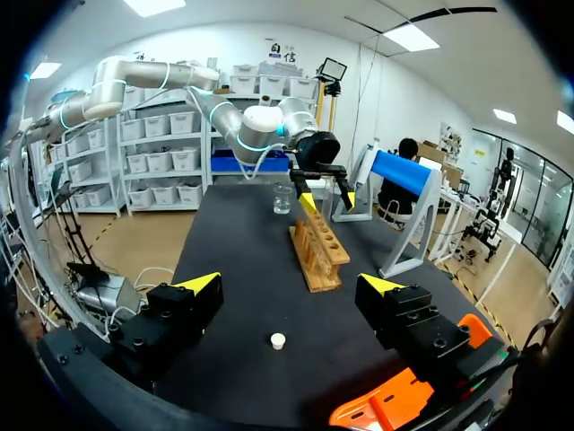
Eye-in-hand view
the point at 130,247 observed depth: 136 cm
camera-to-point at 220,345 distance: 23 cm
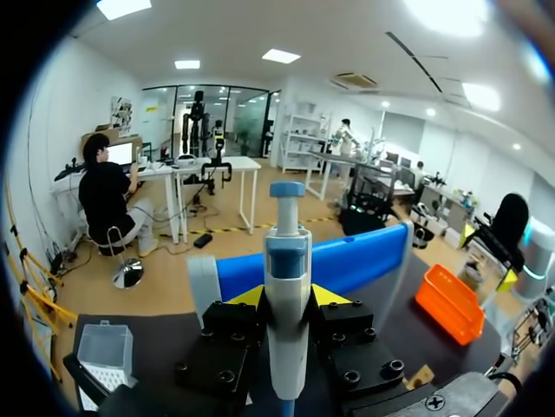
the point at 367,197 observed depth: 166 cm
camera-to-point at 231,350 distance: 6 cm
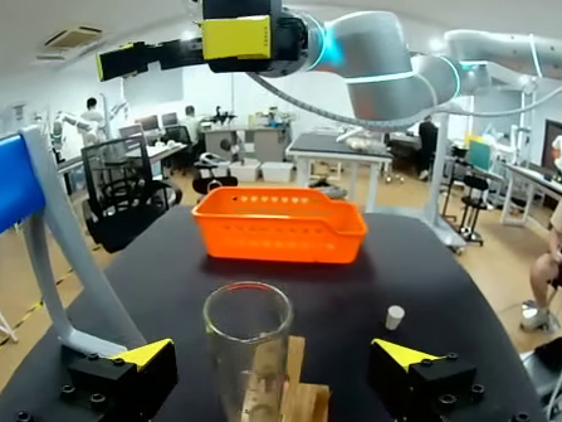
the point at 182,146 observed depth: 217 cm
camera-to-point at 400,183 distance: 393 cm
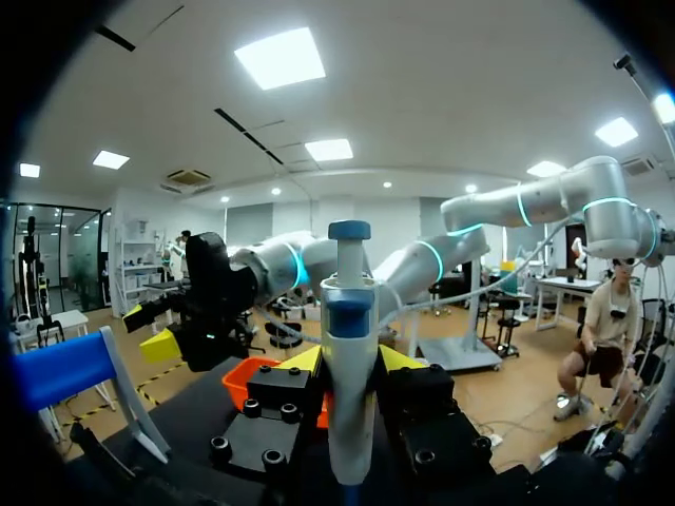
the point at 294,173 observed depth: 370 cm
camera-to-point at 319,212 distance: 526 cm
